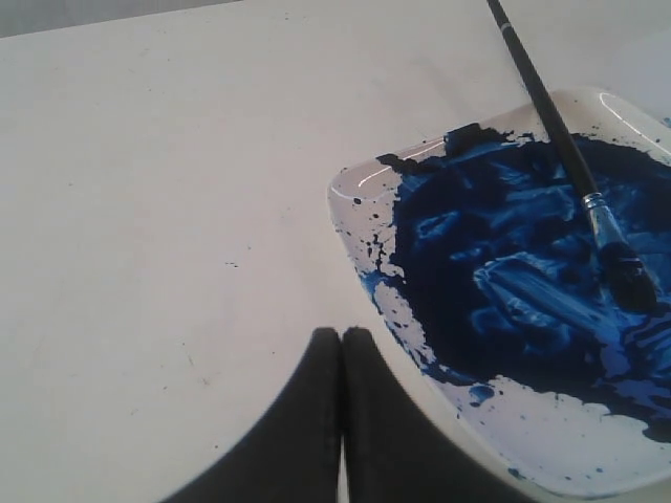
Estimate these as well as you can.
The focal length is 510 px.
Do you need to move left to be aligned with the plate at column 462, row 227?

No.

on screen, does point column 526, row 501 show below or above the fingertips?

Below.

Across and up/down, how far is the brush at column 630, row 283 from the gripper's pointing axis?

Right by 14.1cm; down by 4.1cm.

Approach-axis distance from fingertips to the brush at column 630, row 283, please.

12.5cm.

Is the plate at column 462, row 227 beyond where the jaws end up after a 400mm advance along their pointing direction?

No.

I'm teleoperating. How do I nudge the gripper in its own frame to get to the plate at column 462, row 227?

Right by 7.1cm; down by 3.0cm; forward by 17.1cm.

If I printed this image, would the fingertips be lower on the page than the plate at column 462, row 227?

Yes.

